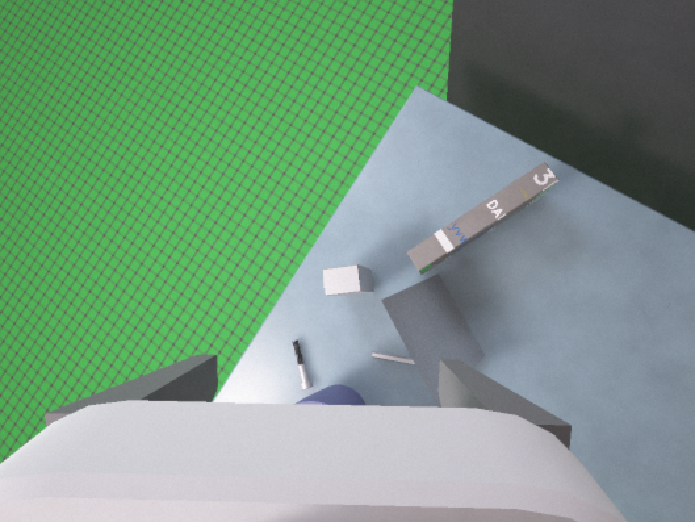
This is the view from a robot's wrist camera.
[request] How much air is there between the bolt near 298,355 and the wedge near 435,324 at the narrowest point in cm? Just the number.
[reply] 10.6
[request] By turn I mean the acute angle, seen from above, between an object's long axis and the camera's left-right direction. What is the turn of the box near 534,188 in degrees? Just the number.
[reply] 32
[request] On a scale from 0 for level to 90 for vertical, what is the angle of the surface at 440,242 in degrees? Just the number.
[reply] 0
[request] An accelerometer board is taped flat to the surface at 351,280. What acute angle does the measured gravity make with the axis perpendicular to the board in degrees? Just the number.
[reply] 1
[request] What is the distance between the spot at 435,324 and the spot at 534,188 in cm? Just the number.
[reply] 14.3
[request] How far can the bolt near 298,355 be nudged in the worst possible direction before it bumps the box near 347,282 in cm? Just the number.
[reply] 6.6
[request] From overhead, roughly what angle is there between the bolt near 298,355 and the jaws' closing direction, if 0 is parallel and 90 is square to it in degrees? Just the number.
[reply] 72
